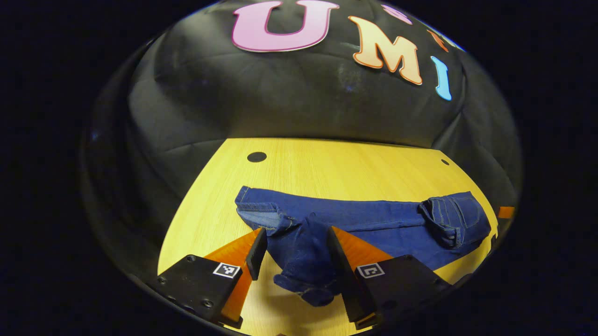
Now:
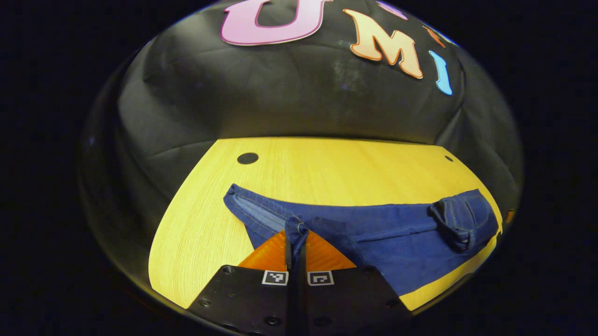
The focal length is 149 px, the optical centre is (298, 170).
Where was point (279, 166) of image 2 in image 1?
[285, 165]
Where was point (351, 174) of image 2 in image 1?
[349, 174]
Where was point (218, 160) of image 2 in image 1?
[229, 158]
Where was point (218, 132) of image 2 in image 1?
[228, 131]
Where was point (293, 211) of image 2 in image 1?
[295, 203]
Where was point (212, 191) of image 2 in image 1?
[225, 187]
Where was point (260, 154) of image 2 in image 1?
[268, 153]
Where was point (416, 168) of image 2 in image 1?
[411, 170]
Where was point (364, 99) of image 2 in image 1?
[364, 105]
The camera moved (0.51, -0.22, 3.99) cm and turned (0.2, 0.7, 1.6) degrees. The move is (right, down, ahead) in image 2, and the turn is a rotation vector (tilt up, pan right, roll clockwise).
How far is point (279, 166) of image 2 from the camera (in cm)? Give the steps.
Match in image 1: (285, 165)
Lens distortion: small
Without the rotation = (285, 165) rotated by (-0.2, -0.7, -1.6) degrees = (283, 166)
Disparity in x = 283 - 279 = 4 px, too small to triangulate
Depth by eye: about 33.1 cm
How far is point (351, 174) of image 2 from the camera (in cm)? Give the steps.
Match in image 1: (349, 174)
Lens distortion: small
Without the rotation = (349, 174) rotated by (-0.2, -0.7, -1.6) degrees = (347, 173)
Disparity in x = 347 - 351 = -4 px, too small to triangulate
Depth by eye: about 31.5 cm
